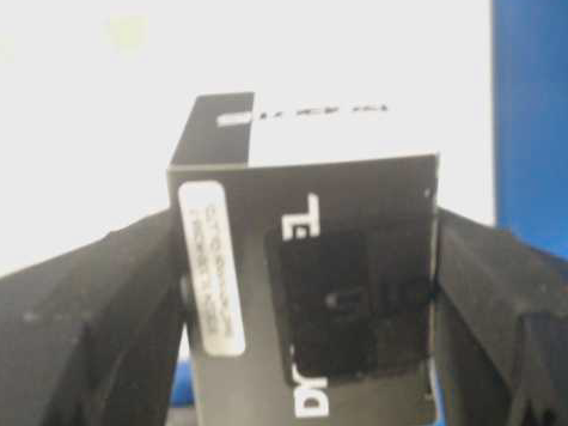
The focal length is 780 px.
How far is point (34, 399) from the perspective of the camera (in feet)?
0.261

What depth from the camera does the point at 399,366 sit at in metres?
0.130

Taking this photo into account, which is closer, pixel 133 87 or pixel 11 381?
pixel 11 381

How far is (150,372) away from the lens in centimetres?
12.5

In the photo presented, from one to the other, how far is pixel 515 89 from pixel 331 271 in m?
0.328

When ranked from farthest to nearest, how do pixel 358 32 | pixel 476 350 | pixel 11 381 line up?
1. pixel 358 32
2. pixel 476 350
3. pixel 11 381

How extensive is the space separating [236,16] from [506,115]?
0.156 metres

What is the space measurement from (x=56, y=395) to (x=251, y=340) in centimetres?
5.1

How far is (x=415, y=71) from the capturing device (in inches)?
16.22

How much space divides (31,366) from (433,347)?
72 millimetres

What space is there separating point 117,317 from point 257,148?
3.7cm

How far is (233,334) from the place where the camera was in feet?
0.423

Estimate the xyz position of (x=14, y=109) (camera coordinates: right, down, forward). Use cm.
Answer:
(-14.6, -5.6, 41.9)

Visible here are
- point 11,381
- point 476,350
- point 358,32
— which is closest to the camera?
point 11,381

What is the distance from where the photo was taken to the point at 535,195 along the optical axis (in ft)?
1.463

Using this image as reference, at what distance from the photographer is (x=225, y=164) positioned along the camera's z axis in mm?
117

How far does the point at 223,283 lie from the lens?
0.408ft

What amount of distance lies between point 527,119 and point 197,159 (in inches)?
13.51

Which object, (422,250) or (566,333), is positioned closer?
(566,333)

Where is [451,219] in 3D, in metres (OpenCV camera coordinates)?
(0.029, 0.001, 0.133)

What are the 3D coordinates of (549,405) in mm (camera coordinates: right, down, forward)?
(28, 20, 81)

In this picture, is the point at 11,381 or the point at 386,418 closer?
the point at 11,381

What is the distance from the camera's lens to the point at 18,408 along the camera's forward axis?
79 millimetres
